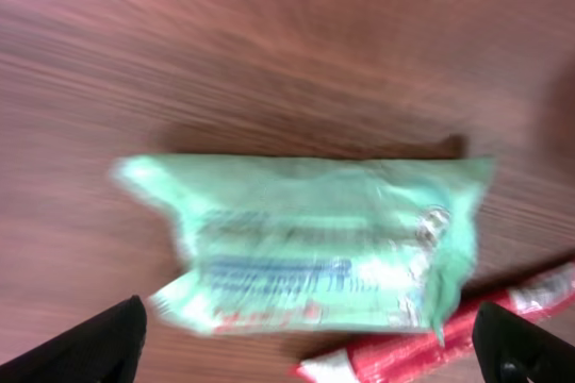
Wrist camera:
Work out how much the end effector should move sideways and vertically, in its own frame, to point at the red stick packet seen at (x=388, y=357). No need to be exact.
right: 4 centimetres, down: 8 centimetres

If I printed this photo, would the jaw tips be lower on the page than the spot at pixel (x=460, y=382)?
no

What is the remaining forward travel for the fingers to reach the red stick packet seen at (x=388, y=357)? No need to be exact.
6 centimetres

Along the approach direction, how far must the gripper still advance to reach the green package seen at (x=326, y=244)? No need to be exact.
4 centimetres

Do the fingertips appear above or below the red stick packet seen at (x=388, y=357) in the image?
above

